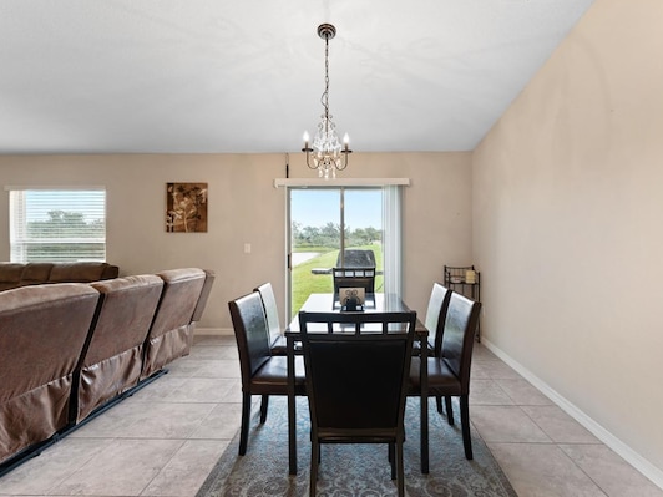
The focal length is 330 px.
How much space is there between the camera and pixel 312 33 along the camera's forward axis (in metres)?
2.42

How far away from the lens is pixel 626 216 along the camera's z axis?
177 centimetres

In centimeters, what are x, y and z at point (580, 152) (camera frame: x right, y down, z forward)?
(169, -65, 214)

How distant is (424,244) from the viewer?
4255 mm

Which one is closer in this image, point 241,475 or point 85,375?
point 241,475

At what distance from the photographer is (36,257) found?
4721 millimetres

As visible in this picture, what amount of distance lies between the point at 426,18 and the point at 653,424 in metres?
2.75

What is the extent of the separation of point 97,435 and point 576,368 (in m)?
3.16

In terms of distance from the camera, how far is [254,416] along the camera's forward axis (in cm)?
235

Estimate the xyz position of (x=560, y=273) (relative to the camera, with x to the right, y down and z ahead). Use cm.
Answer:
(172, 18, 239)

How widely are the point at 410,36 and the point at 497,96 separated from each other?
1.19m

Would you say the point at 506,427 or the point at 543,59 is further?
the point at 543,59

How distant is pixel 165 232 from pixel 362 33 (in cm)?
346

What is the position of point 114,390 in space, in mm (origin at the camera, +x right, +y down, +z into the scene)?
(-1515, 994, 2449)

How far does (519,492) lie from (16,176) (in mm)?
6290

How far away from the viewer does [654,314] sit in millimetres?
1604

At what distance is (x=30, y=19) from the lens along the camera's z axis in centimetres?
241

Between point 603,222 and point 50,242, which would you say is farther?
point 50,242

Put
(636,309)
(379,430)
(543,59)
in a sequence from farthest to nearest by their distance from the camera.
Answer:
1. (543,59)
2. (636,309)
3. (379,430)

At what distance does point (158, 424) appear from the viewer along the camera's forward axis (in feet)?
7.55

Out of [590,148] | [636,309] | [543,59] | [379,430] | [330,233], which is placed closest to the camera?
[379,430]

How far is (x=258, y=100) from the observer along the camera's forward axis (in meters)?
3.32

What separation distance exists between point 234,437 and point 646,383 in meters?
2.33
